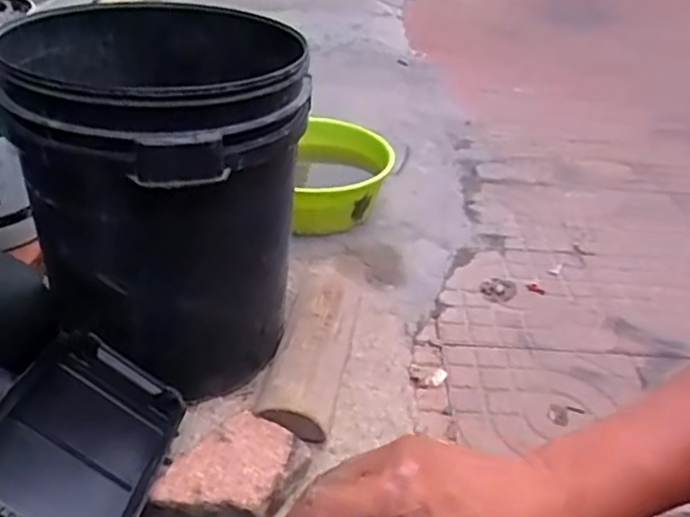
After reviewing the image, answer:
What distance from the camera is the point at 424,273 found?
120.5 centimetres

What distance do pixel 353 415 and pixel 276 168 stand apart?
1.124 feet

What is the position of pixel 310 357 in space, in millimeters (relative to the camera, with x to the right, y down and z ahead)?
(-45, 130, 867)

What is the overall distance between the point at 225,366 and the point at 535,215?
0.855m

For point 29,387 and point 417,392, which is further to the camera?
point 417,392

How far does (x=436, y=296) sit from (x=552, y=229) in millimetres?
385

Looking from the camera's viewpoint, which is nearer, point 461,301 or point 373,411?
point 373,411

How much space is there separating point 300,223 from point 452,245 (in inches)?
12.30

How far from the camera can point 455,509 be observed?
0.345 meters

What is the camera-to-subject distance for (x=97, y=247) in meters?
0.709

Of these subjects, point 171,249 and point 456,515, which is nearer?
point 456,515

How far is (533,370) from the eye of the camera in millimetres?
1021

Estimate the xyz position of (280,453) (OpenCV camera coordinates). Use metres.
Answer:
(-0.073, 0.218, 0.737)

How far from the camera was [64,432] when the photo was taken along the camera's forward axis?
0.697 m

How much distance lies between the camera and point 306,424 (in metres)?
0.799

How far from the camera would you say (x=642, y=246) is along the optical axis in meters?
1.350

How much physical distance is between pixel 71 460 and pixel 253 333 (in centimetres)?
25.1

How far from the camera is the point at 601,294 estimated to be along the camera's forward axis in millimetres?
1223

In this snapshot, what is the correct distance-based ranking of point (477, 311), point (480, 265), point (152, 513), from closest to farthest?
point (152, 513)
point (477, 311)
point (480, 265)

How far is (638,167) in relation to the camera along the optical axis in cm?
178.9

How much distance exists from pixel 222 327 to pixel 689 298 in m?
0.905

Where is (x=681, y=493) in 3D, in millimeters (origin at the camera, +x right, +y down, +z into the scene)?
(188, 132, 374)

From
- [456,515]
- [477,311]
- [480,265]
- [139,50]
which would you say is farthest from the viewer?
[480,265]
